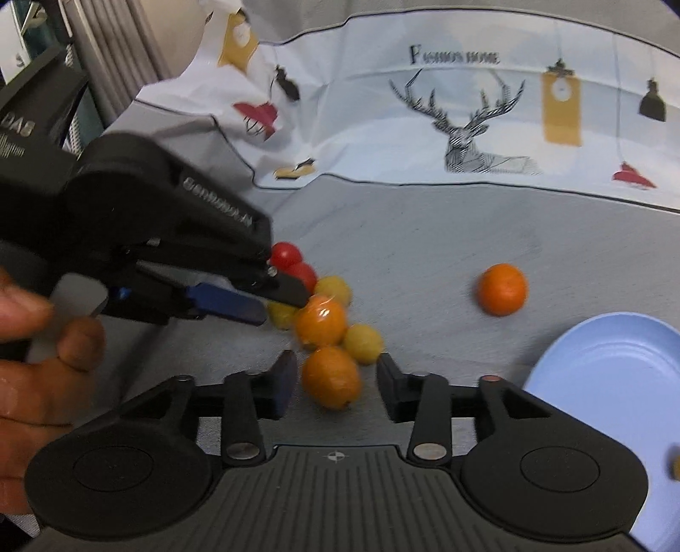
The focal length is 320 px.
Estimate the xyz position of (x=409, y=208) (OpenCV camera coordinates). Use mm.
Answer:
(75, -81, 322)

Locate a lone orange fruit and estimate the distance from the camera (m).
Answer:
(502,289), 0.211 m

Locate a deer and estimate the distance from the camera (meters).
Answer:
(465, 130), 0.392 meters

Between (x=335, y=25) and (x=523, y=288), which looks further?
(x=335, y=25)

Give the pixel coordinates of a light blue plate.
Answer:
(616, 382)

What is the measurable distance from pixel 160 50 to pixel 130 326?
862 mm

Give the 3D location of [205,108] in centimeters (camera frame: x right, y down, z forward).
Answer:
(-15.5, -20.9, 30.9)

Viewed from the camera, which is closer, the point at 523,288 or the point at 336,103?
the point at 523,288

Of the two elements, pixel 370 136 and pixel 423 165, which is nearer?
pixel 423 165

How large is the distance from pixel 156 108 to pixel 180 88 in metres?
0.040

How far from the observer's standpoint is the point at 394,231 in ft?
1.001

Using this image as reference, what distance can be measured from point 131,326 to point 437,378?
273 millimetres

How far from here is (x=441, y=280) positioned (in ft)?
0.841

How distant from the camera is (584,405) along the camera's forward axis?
0.154 metres

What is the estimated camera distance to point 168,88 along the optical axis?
30.4 centimetres

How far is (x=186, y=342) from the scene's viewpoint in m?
0.266

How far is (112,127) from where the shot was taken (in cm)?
27.5

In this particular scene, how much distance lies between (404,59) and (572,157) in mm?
271

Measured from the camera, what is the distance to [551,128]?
341mm

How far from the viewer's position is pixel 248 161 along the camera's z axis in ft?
1.237
